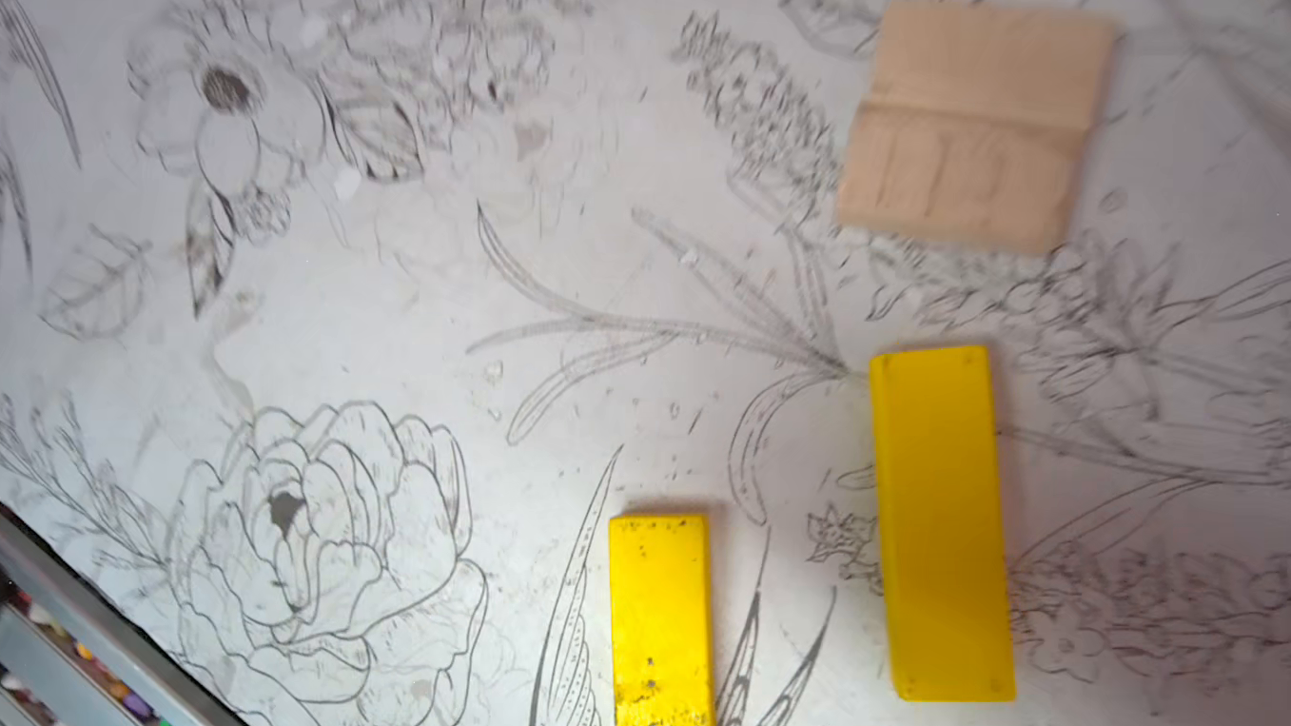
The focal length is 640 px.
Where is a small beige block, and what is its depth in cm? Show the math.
Pixel: (975, 119)
Opposite edges: (865, 100), (1085, 141)
Size in the image = sqrt((1085 - 865)^2 + (141 - 100)^2) = 224 px
Actual size ≈ 5.9 cm
Depth = focal length * actual size / size in the image = 640 * 5.9 / 224 = 16.9 cm
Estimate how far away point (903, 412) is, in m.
0.180
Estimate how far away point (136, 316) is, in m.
0.255
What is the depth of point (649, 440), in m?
0.210
